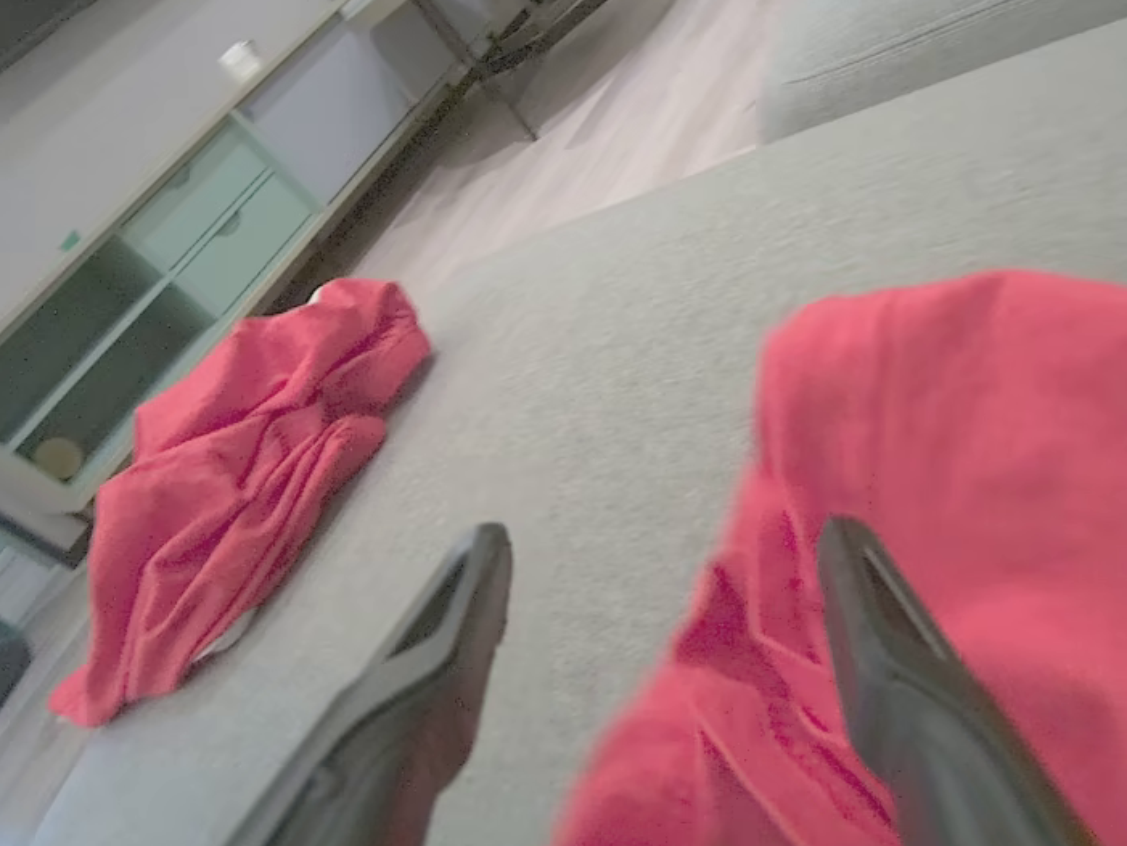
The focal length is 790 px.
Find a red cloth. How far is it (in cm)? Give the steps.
Location: (262, 430)
Endpoints: (133, 430), (296, 550)
Span in pixels = √((296 - 133)² + (550 - 430)²) = 202 px
Physical span ≈ 9.3 cm
Distance from the camera = focal length · physical span / span in pixels = 790 · 9.3 / 202 = 36.4 cm
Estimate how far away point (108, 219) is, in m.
1.757
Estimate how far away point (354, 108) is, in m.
2.255
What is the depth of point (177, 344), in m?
1.950
